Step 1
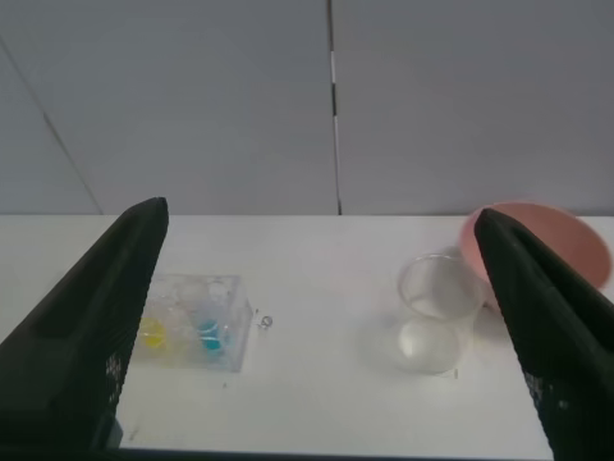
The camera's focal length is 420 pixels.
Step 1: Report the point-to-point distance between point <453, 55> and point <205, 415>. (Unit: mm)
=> Roughly 462 mm.
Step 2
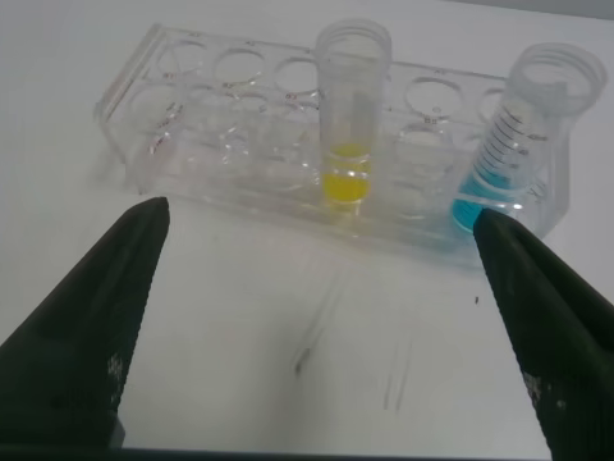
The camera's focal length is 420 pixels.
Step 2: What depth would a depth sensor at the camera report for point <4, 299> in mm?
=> Roughly 246 mm.
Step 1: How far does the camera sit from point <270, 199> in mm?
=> Roughly 614 mm.
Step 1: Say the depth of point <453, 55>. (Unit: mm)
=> Roughly 448 mm.
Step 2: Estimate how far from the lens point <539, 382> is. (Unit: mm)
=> Roughly 91 mm.
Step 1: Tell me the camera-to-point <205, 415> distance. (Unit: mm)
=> Roughly 431 mm.
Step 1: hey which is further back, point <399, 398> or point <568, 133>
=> Point <568, 133>.
